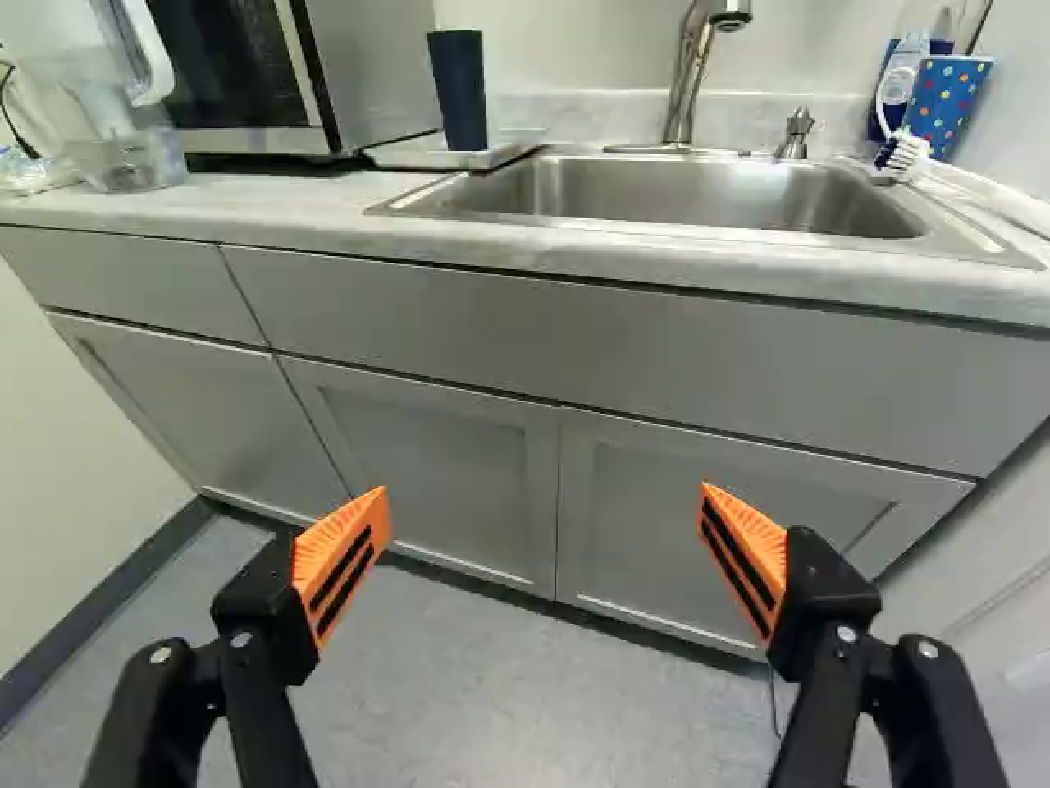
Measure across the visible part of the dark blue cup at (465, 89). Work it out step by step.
True span: about 7.4 cm
Opposite edges: (436, 91), (482, 89)
Span in pixels = sqrt((482 - 436)^2 + (91 - 89)^2) = 46 px
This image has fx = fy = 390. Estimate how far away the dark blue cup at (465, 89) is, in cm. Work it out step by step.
Depth = focal length * true span / span in pixels = 390 * 7.4 / 46 = 62.7 cm
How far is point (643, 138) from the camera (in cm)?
78.6
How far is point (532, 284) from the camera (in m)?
0.398
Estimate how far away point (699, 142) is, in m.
0.764
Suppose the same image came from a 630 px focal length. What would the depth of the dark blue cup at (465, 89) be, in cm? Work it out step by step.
Depth = focal length * true span / span in pixels = 630 * 7.4 / 46 = 101.3 cm
